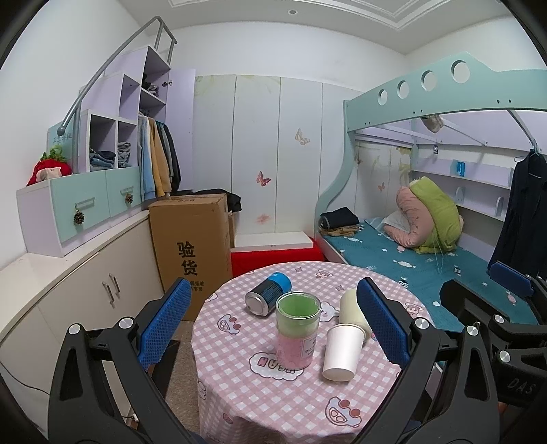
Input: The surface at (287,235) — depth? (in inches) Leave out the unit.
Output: 72.1
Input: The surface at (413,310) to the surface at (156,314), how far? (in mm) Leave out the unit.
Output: 540
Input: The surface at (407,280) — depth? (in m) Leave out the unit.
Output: 0.983
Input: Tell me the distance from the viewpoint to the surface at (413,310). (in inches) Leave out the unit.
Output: 15.6
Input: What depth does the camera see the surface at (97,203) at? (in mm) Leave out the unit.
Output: 690
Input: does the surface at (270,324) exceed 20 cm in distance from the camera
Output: Yes
